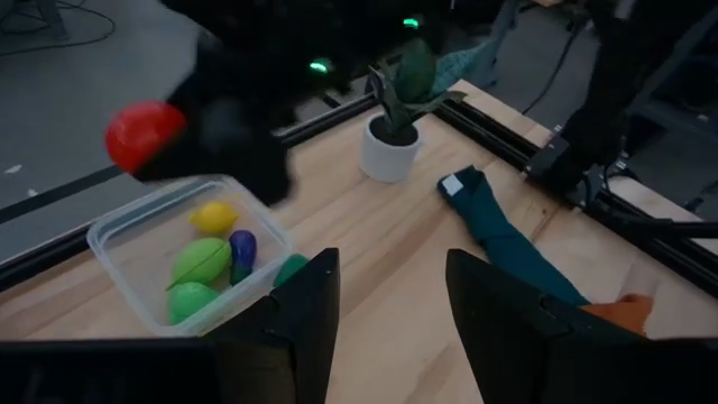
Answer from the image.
If objects in the photo were listed from top to bottom, which of the yellow lemon or the red tomato @ (150, 121) would come earlier?
Answer: the red tomato
Would a line sliding down from the top of the photo reach the red tomato @ (150, 121) before the yellow lemon?
Answer: yes
Does a rightward nudge carry the red tomato @ (150, 121) toward the centre or away from the centre of the image?
Answer: toward the centre
If the camera moved only as far as the yellow lemon is away, would it still fall short of the red tomato @ (150, 121)?
Answer: no
With one ping from a sonar on the camera, would it pick up the echo off the red tomato @ (150, 121) before the one off the yellow lemon?
Answer: yes
If the yellow lemon were knocked straight sideways toward the farther of the photo's left and right edges, which edge would it head for, left or right?
Answer: right
